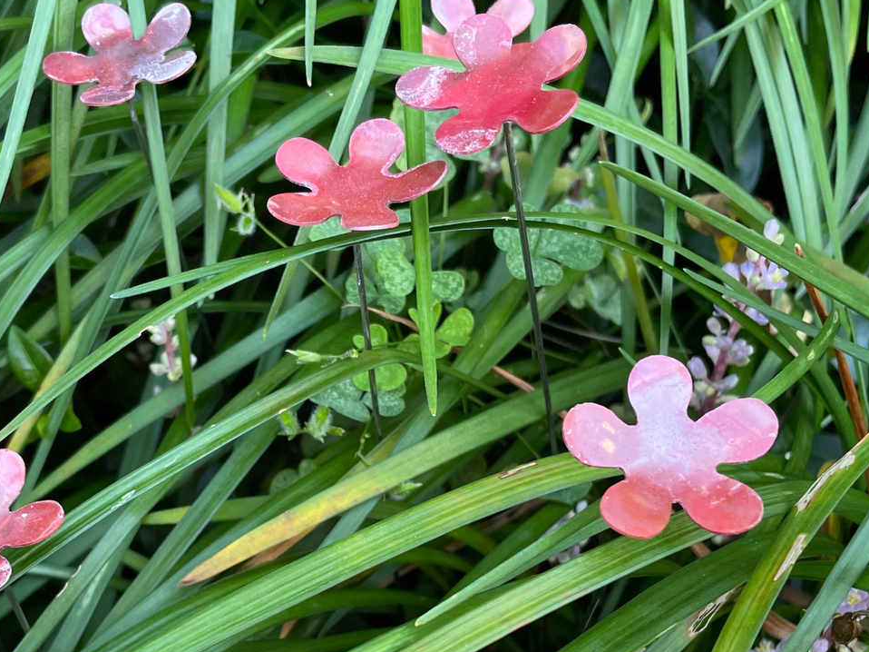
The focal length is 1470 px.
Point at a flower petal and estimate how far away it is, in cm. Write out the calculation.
Position in the image: (720, 504)
Edge pixels: (678, 489), (760, 517)
Span in pixels = sqrt((760 - 678)**2 + (517 - 489)**2) = 87 px
Actual span ~ 2.1 cm
Depth = focal length * actual span / span in pixels = 1470 * 2.1 / 87 = 35.5 cm
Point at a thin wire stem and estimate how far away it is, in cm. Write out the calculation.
Position in the image: (532, 286)
Edge pixels: (508, 121), (555, 451)
Span in pixels = sqrt((555 - 508)**2 + (451 - 121)**2) = 333 px
Actual span ~ 9.3 cm
Depth = focal length * actual span / span in pixels = 1470 * 9.3 / 333 = 41.1 cm
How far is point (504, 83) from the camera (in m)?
0.376
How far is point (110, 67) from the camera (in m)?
0.438
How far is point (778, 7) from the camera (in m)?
0.484
